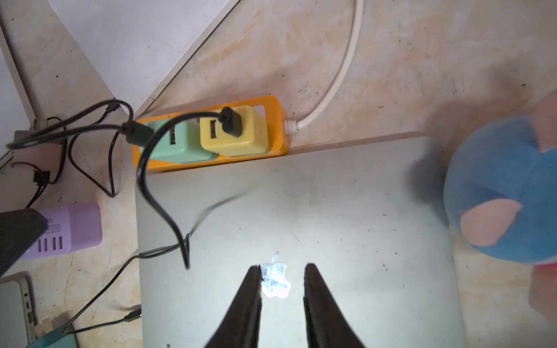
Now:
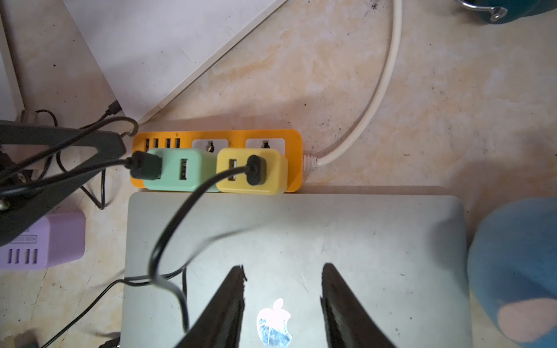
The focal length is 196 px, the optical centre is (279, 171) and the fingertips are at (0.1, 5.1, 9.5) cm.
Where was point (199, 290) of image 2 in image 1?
[204, 254]
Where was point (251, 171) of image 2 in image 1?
[224, 119]
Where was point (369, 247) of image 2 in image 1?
[352, 193]
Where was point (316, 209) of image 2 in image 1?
[300, 168]
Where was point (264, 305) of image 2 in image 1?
[262, 260]
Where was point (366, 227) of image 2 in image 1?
[347, 176]
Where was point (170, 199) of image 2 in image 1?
[170, 177]
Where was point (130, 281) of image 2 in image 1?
[144, 255]
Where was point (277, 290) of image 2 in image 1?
[273, 245]
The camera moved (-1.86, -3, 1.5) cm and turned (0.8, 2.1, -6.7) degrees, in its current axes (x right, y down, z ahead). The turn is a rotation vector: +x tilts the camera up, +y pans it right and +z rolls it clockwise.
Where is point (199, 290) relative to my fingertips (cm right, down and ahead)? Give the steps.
Match in image 1: (204, 254)
Lens distortion: small
Without the rotation = (204, 254) rotated by (-0.8, -2.1, 6.7) degrees = (186, 249)
Parallax in y = 249 - 290 = -41 px
Pixels from centre = 249 - 171 = 78 px
Depth = (focal length · move down - pixels from centre · move ahead) / parallax = (196 · (-3) - 78 · 1.5) / (-41) = (-588 - 117) / (-41) = -705 / (-41) = 17.2 cm
Right of the camera ≈ -7.1 cm
Down from the camera ≈ 9.8 cm
Offset = (right, down, depth) - fingertips = (-7.1, 9.8, 17.2) - (0.1, 5.1, 9.5) = (-7.2, 4.7, 7.7) cm
Is that point where the fingertips would close? no
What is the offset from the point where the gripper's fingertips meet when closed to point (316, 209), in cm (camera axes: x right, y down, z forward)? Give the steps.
Match in image 1: (300, 168)
Lens distortion: small
Without the rotation = (300, 168) rotated by (-0.8, -2.1, 6.7) degrees = (293, 173)
Parallax in y = 173 - 209 = -36 px
Pixels from centre = 173 - 171 = 2 px
Depth = (focal length · move down - pixels from centre · move ahead) / parallax = (196 · (-3) - 2 · 1.5) / (-36) = (-588 - 3) / (-36) = -591 / (-36) = 16.4 cm
Right of the camera ≈ 3.1 cm
Down from the camera ≈ 3.0 cm
Offset = (right, down, depth) - fingertips = (3.1, 3.0, 16.4) - (0.1, 5.1, 9.5) = (3.0, -2.1, 6.9) cm
Is that point where the fingertips would close? no
